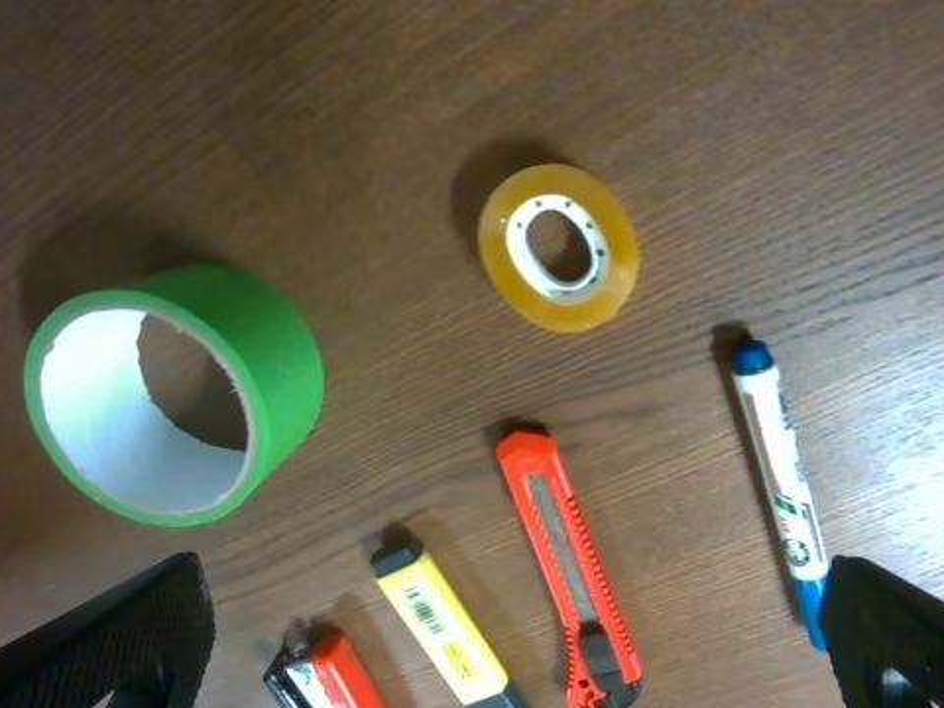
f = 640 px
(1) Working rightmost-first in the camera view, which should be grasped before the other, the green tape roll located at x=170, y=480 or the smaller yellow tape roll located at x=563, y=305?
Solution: the smaller yellow tape roll
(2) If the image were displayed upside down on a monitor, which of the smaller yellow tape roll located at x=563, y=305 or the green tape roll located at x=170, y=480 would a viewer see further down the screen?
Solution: the smaller yellow tape roll
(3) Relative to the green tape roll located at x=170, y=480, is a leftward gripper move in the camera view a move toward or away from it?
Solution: toward
